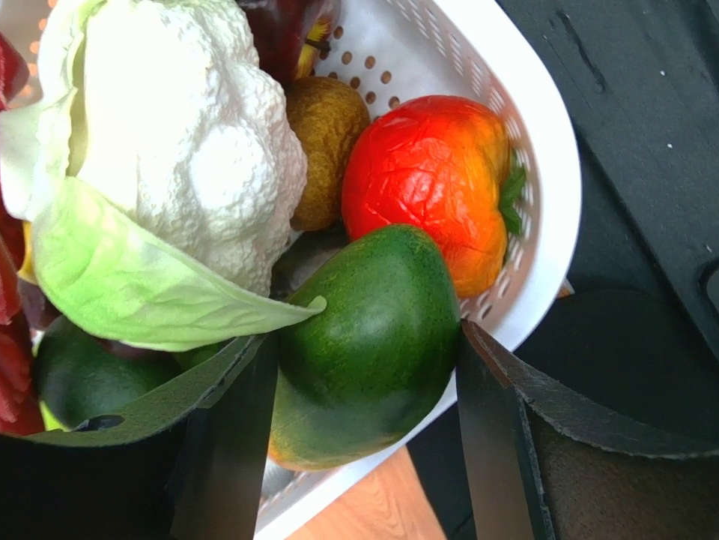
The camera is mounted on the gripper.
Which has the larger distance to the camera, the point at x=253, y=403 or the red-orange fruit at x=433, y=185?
the red-orange fruit at x=433, y=185
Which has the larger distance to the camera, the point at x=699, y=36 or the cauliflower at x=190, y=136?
the point at x=699, y=36
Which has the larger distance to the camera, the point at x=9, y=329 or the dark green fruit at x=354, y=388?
the point at x=9, y=329
